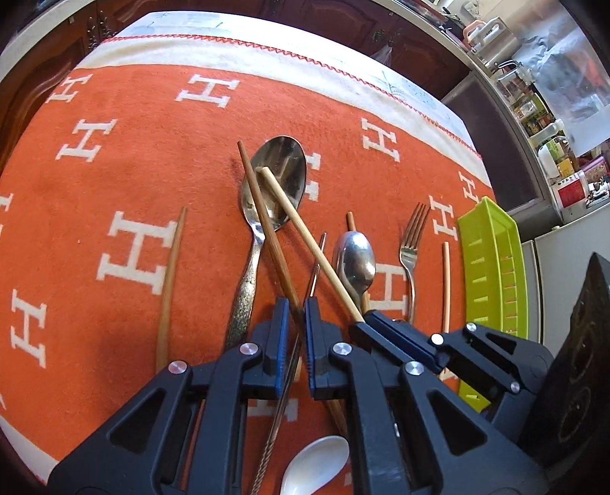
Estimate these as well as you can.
I need to know: is pixel (214, 200) nearer the camera than pixel (419, 261) is? Yes.
closer one? pixel (369, 394) / pixel (172, 293) Pixel (369, 394).
How far does the camera sit from pixel (440, 369)? 3.6 in.
what is distance of pixel (97, 246) to the camera 4.2 in.
Report the depth value at pixel (127, 390). 3.5 in.
